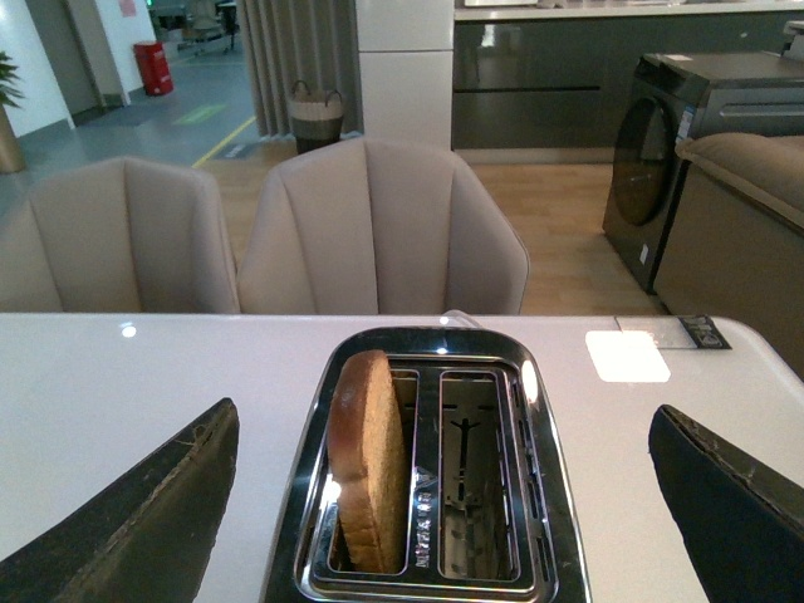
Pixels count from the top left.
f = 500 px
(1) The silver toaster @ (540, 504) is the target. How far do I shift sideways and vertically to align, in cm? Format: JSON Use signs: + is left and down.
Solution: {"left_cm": -6.2, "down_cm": 14.2}
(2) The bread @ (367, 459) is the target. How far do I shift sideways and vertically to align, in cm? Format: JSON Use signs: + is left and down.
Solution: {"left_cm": 2.5, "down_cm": 11.6}
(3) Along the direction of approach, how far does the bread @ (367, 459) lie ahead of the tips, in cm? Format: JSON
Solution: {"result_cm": 9.8}
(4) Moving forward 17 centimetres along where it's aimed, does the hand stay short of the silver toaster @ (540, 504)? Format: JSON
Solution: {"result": false}
